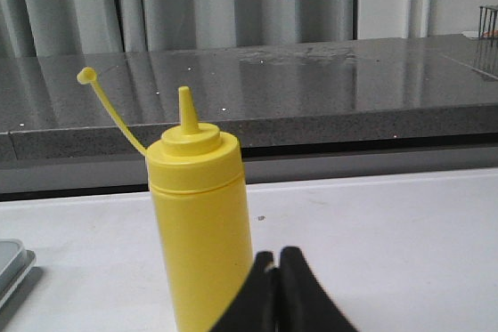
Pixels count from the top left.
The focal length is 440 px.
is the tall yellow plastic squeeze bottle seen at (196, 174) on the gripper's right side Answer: No
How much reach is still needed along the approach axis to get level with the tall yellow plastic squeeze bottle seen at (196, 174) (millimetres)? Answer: 149
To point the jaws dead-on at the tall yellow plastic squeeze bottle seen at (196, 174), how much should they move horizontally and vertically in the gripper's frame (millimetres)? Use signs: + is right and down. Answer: -54, 30
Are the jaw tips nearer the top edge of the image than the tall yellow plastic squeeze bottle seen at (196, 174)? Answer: No
